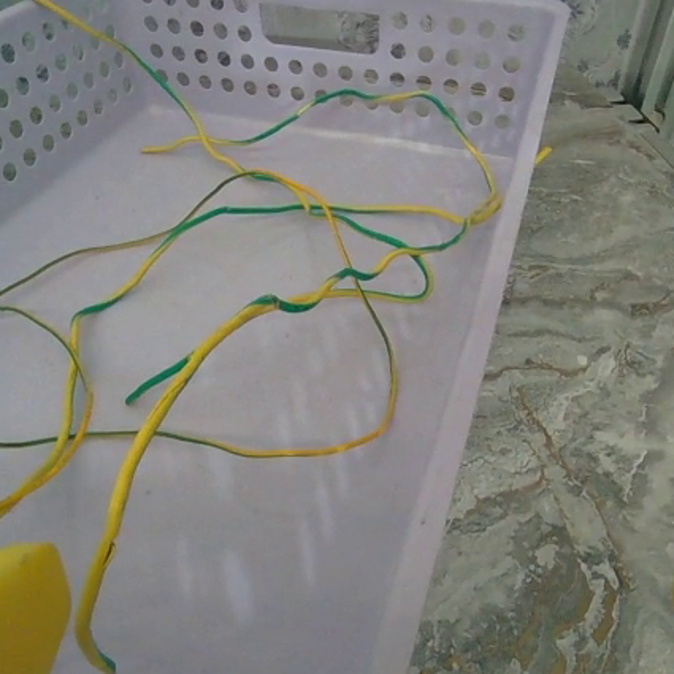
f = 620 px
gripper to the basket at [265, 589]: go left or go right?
left
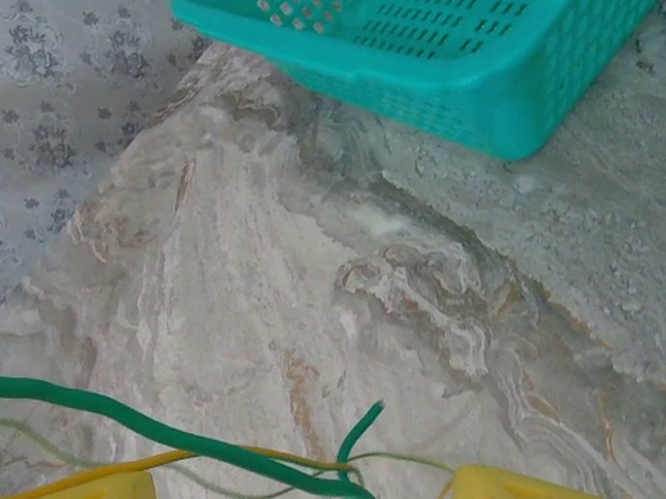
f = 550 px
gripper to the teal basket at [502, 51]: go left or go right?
right
